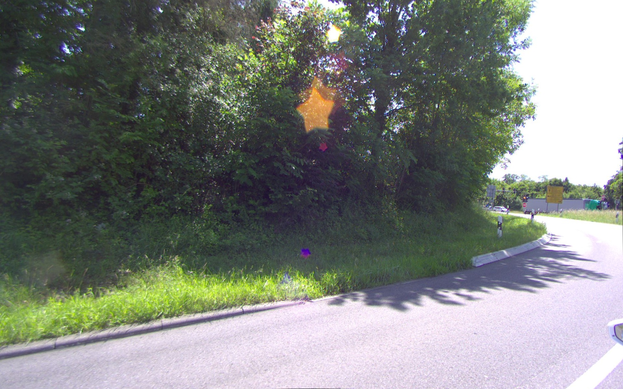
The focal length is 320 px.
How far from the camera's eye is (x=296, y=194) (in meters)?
8.34

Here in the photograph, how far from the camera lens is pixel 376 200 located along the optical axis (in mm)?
12178

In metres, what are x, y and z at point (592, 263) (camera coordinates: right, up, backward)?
(6.82, -1.56, -7.82)

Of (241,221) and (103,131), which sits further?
(241,221)

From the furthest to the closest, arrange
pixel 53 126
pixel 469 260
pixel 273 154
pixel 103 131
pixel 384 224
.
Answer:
pixel 384 224 > pixel 273 154 > pixel 469 260 > pixel 103 131 > pixel 53 126

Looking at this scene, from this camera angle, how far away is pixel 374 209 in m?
11.8

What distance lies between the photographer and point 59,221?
6.57 metres

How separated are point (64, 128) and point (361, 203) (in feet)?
29.8

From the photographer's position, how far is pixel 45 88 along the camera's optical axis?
7.24 m

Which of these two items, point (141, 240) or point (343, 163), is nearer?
point (141, 240)

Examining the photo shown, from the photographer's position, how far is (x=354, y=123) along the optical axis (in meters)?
9.87

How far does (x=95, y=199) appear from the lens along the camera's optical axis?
24.2 ft

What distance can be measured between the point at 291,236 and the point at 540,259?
651cm

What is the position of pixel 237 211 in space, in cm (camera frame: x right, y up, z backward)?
(-208, -37, -871)

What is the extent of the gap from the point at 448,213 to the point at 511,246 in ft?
19.3

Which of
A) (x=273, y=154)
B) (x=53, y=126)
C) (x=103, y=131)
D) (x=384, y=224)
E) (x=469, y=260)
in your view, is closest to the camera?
(x=53, y=126)

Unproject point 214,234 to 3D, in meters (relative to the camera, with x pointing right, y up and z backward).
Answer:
(-2.39, -0.86, -7.70)

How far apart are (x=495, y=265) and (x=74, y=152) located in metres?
9.69

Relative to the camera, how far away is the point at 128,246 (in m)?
6.59

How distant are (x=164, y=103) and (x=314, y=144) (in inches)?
166

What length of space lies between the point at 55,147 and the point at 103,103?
1.25 m

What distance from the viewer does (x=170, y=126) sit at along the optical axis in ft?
26.1

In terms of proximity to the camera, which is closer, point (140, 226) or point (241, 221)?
point (140, 226)
